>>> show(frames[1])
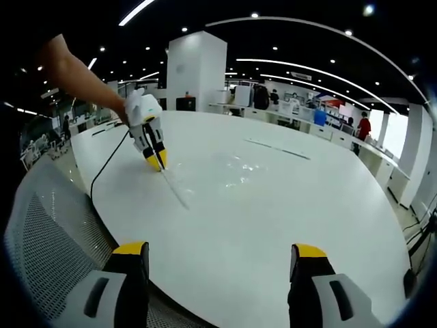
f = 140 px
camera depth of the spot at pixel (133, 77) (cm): 404.0
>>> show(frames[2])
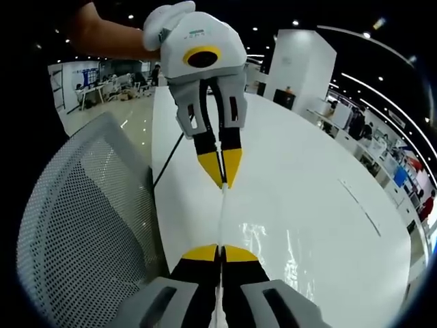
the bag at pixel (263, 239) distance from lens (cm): 21.1
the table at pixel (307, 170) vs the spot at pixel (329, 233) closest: spot at pixel (329, 233)
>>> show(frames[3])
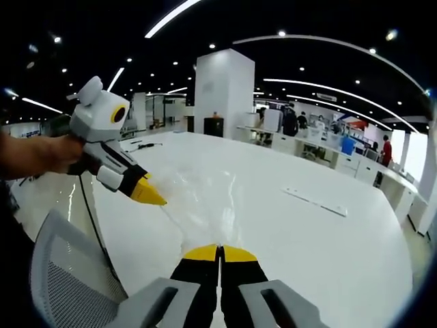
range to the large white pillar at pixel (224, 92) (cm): 238.0
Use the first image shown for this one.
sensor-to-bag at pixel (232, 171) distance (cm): 37.3
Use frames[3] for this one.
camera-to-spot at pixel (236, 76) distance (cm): 230.9
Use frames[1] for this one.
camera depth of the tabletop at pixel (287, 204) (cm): 27.2
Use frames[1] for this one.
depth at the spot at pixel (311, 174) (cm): 38.8
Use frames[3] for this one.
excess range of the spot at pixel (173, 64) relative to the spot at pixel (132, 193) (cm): 311.9
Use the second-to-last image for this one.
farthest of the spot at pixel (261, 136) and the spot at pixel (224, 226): spot at pixel (261, 136)
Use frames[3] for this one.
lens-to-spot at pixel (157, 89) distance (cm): 502.6
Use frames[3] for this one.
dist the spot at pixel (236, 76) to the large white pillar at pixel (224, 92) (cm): 45.4
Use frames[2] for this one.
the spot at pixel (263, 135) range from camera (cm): 52.4
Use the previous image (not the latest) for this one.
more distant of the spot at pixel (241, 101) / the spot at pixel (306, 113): spot at pixel (306, 113)
